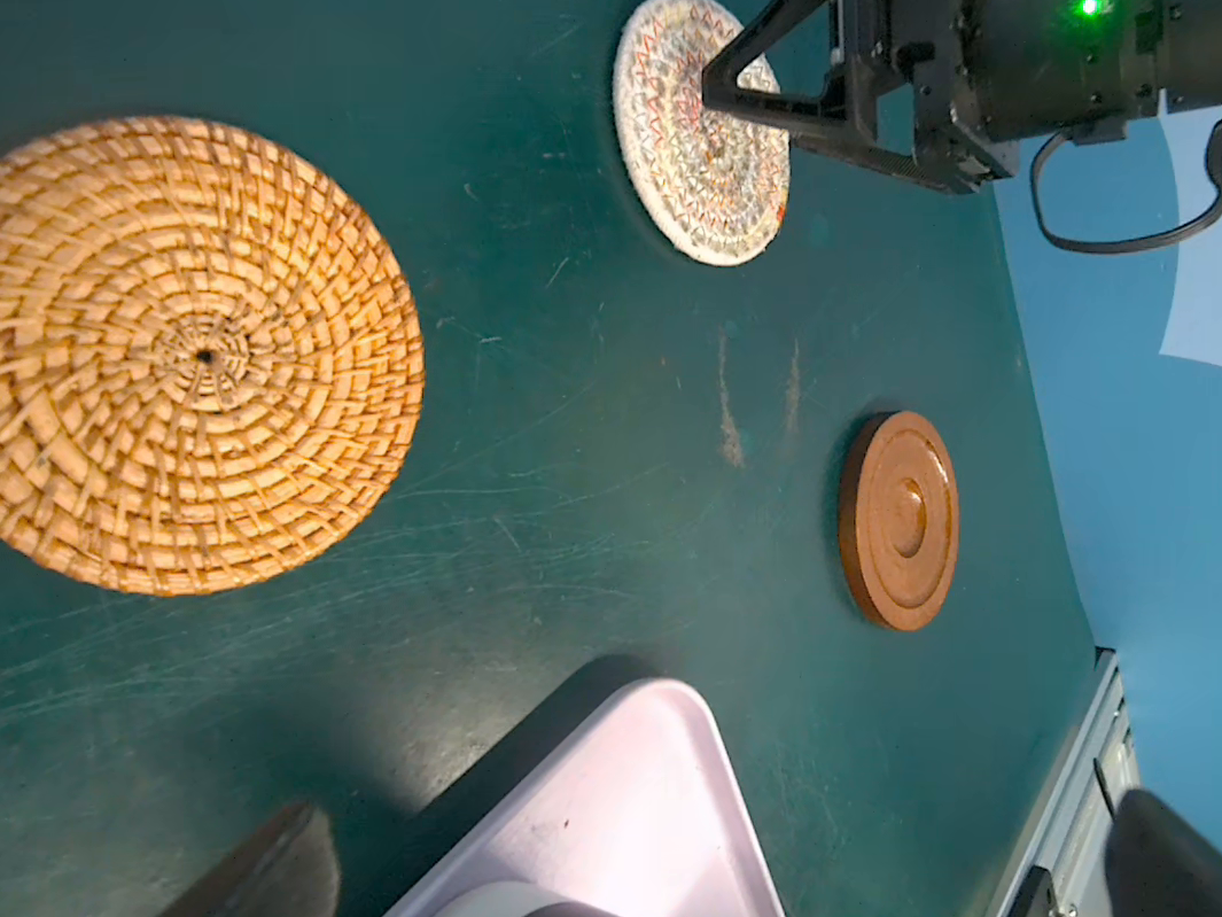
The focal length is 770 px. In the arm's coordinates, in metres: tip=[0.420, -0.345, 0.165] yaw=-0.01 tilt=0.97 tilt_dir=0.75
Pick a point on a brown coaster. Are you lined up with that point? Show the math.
Brown coaster: at (899, 506)
Where the gripper would land, going straight down: (280, 666)
Offset right in the image ~ 0.295 m
Offset up in the image ~ 0.035 m
Image right, in the arm's axes = (cos(yaw), sin(yaw)) = (cos(-0.01), sin(-0.01)) = (1.000, -0.010)
Image up, in the arm's axes = (-sin(yaw), cos(yaw)) = (0.010, 1.000)
Move = offset right * image right + offset up * image up = 0.295 * (1.000, -0.010) + 0.035 * (0.010, 1.000) = (0.295, 0.032) m
Goal = tip + move = (0.420, -0.345) + (0.295, 0.032) = (0.715, -0.313) m
Length of the move = sqrt(0.295**2 + 0.032**2) = 0.297 m
Lined up (within 0.02 m)? 0.297 >= 0.02, so no
